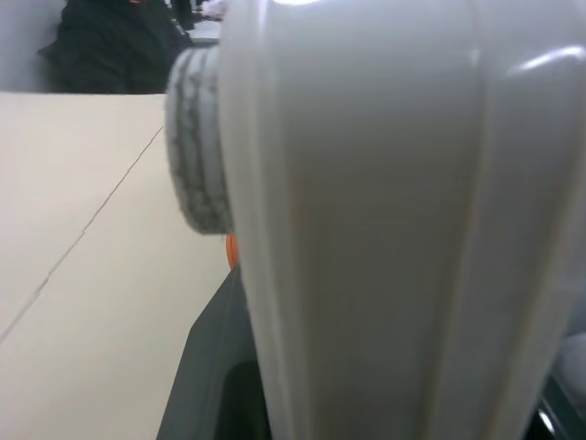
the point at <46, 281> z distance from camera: 0.34 meters.
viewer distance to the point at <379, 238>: 0.05 meters.
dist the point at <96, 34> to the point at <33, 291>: 0.76 meters.
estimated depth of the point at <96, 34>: 0.86 meters.
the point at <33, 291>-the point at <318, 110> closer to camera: The point at <318, 110>.
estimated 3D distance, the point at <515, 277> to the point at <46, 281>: 0.39 meters.
